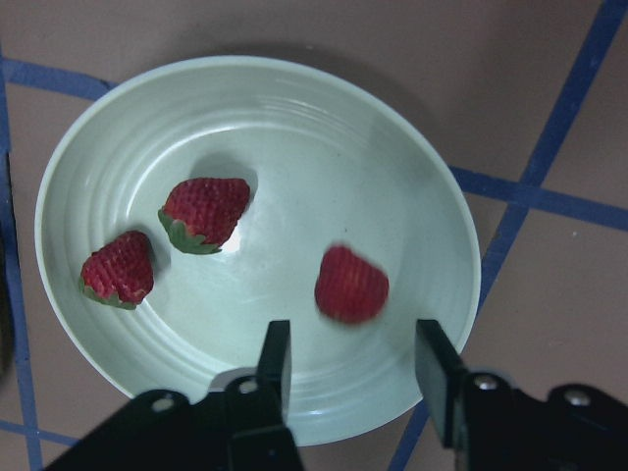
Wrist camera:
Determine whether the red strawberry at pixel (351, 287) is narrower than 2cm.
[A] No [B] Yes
A
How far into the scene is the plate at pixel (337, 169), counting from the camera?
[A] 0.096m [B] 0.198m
B
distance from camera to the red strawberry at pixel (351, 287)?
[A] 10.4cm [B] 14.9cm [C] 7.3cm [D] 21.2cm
D
